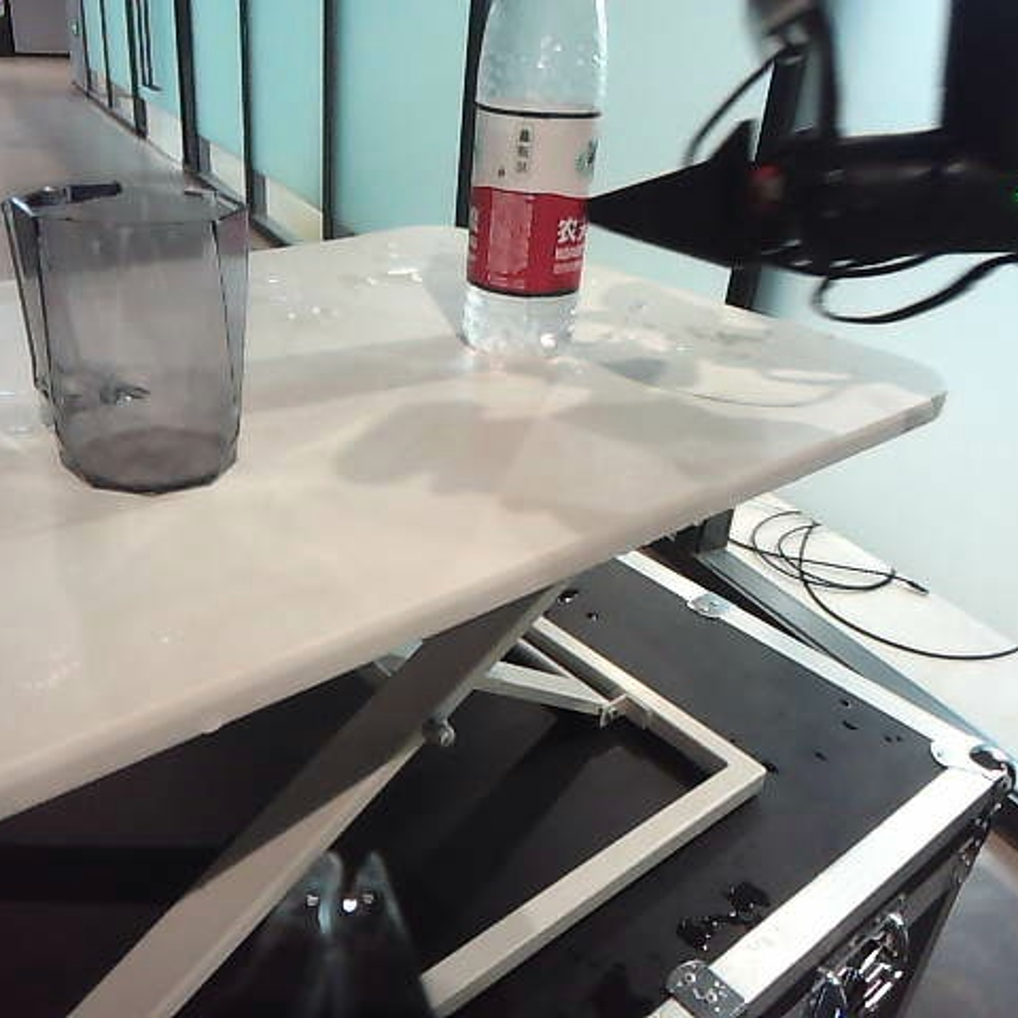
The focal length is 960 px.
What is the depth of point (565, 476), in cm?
41.3
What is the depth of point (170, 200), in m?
0.37
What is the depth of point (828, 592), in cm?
174.0
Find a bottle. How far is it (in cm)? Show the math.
Location: (541, 62)
Endpoints: (474, 173), (590, 180)
Apparent size = sqrt((590 - 474)**2 + (180 - 173)**2) = 116 px
True size ~ 6.2 cm
Depth = focal length * true size / apparent size = 960 * 6.2 / 116 = 51.3 cm
